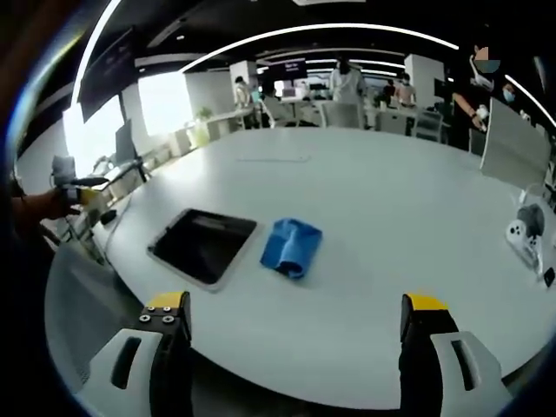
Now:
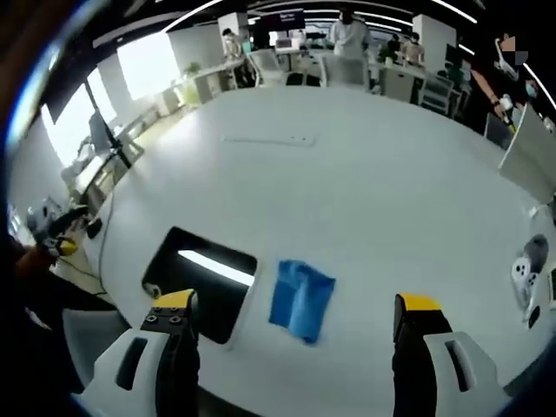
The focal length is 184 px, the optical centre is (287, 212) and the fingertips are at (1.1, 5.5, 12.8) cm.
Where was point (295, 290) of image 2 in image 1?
[286, 240]
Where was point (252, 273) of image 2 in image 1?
[250, 232]
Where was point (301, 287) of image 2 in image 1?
[291, 233]
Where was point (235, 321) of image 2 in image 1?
[229, 265]
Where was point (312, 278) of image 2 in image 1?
[301, 229]
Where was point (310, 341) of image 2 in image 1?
[298, 279]
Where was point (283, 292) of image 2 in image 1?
[275, 243]
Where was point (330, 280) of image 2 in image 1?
[317, 231]
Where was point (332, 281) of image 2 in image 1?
[319, 232]
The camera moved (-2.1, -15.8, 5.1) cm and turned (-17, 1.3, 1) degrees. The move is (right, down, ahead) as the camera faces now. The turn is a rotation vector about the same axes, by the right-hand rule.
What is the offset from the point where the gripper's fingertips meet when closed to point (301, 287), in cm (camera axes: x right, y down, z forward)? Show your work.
Same point in image 1: (291, 233)
Lens distortion: small
With the camera's turn undone = (291, 233) rotated by (17, -1.3, -1) degrees = (287, 178)
Shift in y = 178 − 287 = -109 px
Pixels from centre = 178 − 212 = -34 px
Depth = (focal length × move down − pixels from centre × move ahead) ÷ shift = (184 × (-15.8) − (-34) × 5.1) ÷ (-109) = (-2907.2 − (-173.4)) ÷ (-109) = -2733.8 ÷ (-109) = 25.1 cm
Right of the camera ≈ 1.9 cm
Down from the camera ≈ 10.8 cm
From the fingertips = (right, down, depth) − fingertips = (1.9, 10.8, 25.1) − (1.1, 5.5, 12.8) = (0.8, 5.3, 12.3) cm
Would the fingertips close on that exact spot? no
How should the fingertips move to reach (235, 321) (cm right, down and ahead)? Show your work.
Same point in image 1: (229, 265)
Lens distortion: too large to triangulate
Depth ≈ 23.0 cm
Right of the camera ≈ -7.7 cm
Down from the camera ≈ 16.0 cm
From the fingertips = (right, down, depth) − fingertips = (-7.7, 16.0, 23.0) − (1.1, 5.5, 12.8) = (-8.8, 10.5, 10.2) cm
Would the fingertips close on that exact spot? no
